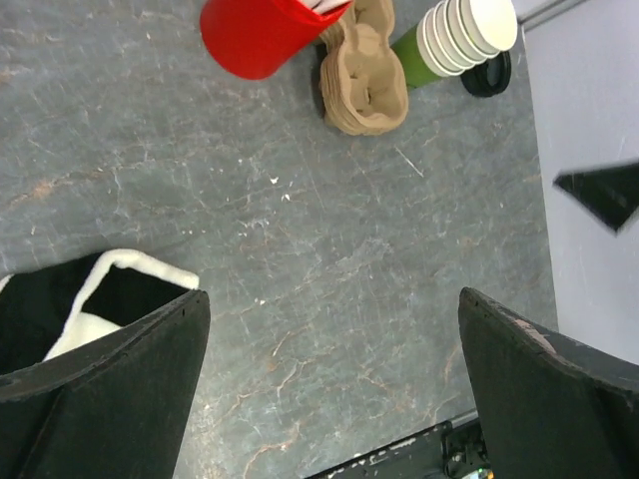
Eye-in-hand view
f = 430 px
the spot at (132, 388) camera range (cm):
9.2
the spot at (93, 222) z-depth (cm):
40.9
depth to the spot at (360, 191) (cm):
58.8
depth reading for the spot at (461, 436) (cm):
63.7
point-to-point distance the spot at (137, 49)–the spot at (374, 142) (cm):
31.6
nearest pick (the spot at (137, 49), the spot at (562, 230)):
spot at (137, 49)
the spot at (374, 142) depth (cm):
61.0
